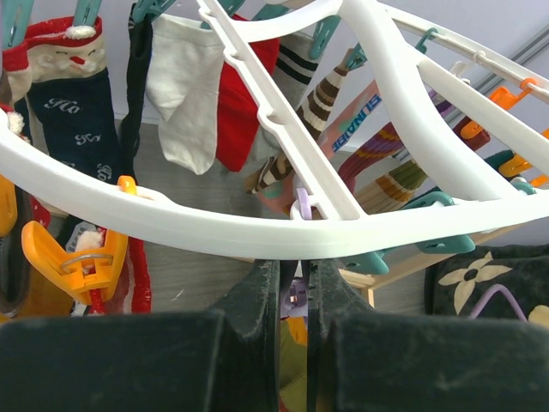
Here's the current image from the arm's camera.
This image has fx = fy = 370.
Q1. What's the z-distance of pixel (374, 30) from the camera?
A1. Roughly 22.0 centimeters.

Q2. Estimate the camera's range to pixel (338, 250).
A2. I'd say 11.6 centimeters.

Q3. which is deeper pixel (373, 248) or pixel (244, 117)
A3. My answer is pixel (244, 117).

